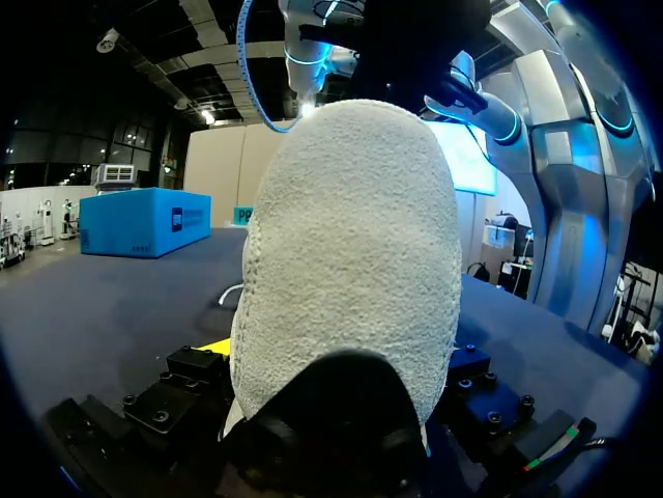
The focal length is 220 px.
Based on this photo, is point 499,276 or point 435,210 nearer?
point 435,210

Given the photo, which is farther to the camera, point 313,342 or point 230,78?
point 230,78

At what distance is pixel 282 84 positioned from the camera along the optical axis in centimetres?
402.6

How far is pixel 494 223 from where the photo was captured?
2.28 metres

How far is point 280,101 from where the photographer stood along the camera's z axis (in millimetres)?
4581

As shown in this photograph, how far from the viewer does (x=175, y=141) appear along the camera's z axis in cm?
430.1

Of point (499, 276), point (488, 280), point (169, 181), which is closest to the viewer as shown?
point (499, 276)

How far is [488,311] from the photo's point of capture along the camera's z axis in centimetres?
22.3

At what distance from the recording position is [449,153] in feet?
5.22

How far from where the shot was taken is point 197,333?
0.15m

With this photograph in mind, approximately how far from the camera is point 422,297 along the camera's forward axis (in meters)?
0.05

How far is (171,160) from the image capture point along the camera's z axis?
4.34 metres

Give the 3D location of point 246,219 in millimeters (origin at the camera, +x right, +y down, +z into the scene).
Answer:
(-698, -288, 1717)

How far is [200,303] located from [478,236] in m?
3.03

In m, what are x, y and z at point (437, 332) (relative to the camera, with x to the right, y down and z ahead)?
(0.027, 0.019, 0.047)

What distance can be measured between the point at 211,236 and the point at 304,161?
0.75 meters

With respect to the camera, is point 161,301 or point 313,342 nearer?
point 313,342

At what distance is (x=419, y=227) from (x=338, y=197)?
0.02 meters

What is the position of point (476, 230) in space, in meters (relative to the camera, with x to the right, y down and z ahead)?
(1.886, -0.300, 2.367)

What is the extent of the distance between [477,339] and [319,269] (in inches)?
7.82

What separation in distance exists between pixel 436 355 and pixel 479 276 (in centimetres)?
281.6

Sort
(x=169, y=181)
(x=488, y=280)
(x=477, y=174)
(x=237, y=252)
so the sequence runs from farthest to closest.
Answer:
(x=169, y=181) → (x=488, y=280) → (x=477, y=174) → (x=237, y=252)

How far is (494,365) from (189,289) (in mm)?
327
